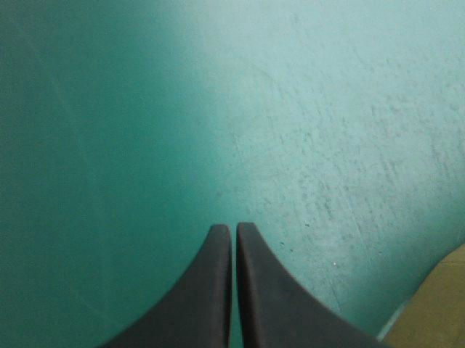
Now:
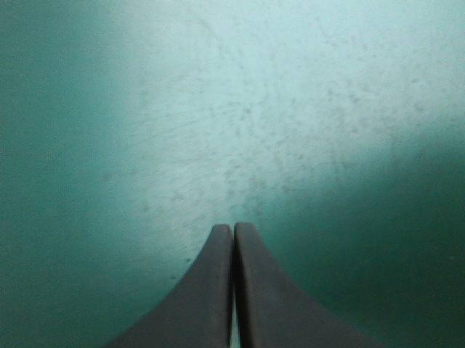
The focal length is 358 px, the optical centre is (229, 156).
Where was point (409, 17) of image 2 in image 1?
[436, 31]
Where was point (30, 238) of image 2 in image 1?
[179, 239]
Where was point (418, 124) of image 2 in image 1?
[454, 121]
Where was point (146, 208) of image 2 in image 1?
[247, 213]
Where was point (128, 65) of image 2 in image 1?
[220, 116]
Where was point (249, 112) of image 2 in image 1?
[309, 134]
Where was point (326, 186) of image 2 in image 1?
[378, 182]
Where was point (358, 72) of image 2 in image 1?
[395, 87]
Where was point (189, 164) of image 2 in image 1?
[271, 179]
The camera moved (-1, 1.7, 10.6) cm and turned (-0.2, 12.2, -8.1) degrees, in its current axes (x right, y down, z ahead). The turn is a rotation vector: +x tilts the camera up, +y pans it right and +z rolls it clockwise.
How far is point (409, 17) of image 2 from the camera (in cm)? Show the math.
Match in image 1: (436, 31)
Lens distortion: small
Corrected for the turn = (436, 31) rotated by (0.2, -12.2, 8.1) degrees = (358, 64)
Shift in x = 358 - 409 = -51 px
Pixels from centre = 358 - 229 = 129 px
Depth = (focal length * move right - pixels from centre * move ahead) / shift = (358 * (-1) - 129 * 10.6) / (-51) = (-358 - 1367.4) / (-51) = -1725.4 / (-51) = 33.8 cm
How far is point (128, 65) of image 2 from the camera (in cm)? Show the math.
Match in image 1: (220, 116)
Lens distortion: small
Corrected for the turn = (220, 116) rotated by (0.2, -12.2, 8.1) degrees = (148, 107)
Shift in y = 107 - 65 = 42 px
Pixels from centre = 107 - 156 = -49 px
Depth = (focal length * move down - pixels from centre * move ahead) / shift = (358 * 1.7 - (-49) * 10.6) / 42 = (608.6 - (-519.4)) / 42 = 1128 / 42 = 26.9 cm
